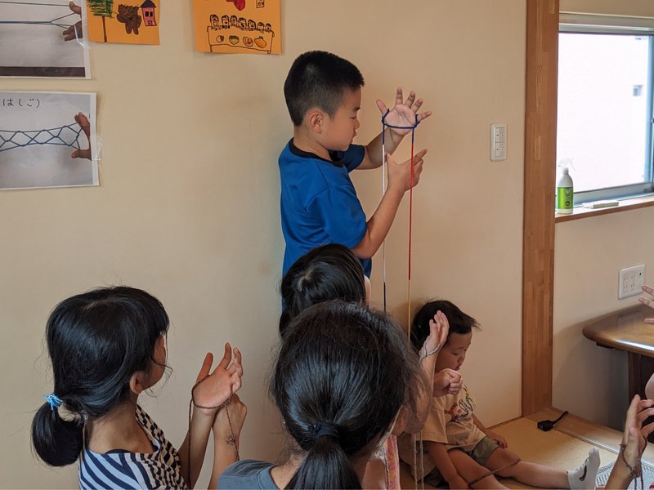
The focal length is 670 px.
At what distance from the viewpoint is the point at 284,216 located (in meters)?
1.57

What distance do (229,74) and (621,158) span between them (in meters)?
1.71

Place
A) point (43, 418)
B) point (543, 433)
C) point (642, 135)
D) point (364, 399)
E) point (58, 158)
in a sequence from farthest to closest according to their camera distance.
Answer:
point (642, 135)
point (543, 433)
point (58, 158)
point (43, 418)
point (364, 399)

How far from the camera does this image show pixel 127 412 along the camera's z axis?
3.65 ft

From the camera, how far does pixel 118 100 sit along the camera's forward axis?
1400 millimetres

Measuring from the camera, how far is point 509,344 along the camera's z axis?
211 cm

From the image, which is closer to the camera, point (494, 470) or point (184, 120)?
point (184, 120)

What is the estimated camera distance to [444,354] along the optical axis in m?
1.81

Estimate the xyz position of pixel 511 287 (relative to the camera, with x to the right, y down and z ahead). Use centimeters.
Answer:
(57, 13, 209)

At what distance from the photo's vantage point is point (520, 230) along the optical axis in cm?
209

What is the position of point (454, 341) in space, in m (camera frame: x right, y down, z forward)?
(0.34, 0.26, 1.81)

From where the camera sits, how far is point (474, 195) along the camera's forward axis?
1955 millimetres

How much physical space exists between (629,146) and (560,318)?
31.4 inches

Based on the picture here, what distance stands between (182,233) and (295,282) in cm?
34

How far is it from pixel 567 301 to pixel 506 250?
0.37 metres

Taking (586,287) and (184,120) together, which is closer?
(184,120)

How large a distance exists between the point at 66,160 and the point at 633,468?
124 cm

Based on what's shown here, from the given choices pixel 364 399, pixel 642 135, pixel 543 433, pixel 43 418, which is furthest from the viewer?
pixel 642 135

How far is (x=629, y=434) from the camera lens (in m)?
1.22

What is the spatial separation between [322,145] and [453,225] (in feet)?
1.91

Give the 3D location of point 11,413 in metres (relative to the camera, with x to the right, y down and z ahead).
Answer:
(-0.65, 0.35, 1.38)

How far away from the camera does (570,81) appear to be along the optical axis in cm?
232

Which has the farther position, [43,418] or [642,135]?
[642,135]
